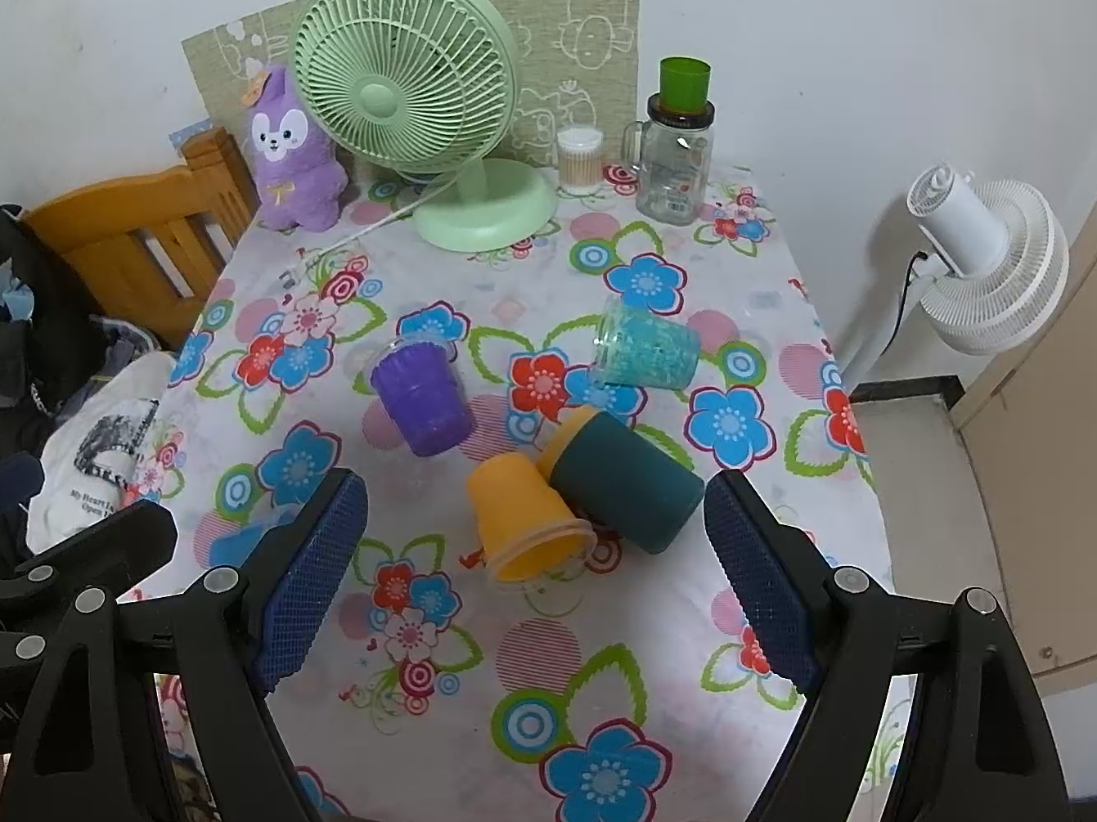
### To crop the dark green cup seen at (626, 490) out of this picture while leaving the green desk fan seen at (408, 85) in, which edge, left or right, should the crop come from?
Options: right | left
right

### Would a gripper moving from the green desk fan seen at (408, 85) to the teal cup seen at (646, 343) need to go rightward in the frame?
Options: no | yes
yes

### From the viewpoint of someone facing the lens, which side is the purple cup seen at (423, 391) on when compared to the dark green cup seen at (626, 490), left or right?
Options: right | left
right

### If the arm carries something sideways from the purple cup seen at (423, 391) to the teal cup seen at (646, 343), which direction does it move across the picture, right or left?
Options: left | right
right

